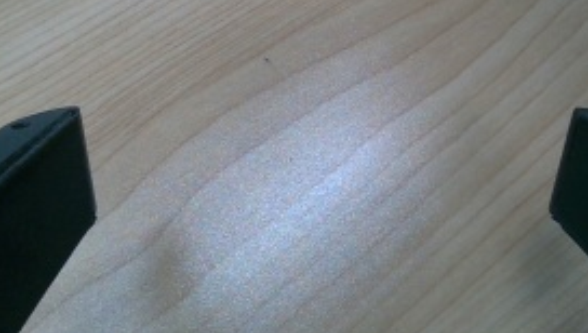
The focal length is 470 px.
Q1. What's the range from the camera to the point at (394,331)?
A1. 11.4cm

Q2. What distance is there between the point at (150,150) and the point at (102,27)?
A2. 4.8cm

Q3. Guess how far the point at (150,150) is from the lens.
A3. 13.2cm

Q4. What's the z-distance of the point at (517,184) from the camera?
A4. 12.5cm

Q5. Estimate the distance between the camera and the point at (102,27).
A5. 14.8cm

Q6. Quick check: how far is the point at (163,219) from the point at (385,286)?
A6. 6.0cm

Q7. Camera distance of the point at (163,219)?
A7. 12.5cm

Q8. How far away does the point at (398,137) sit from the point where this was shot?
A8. 13.1cm

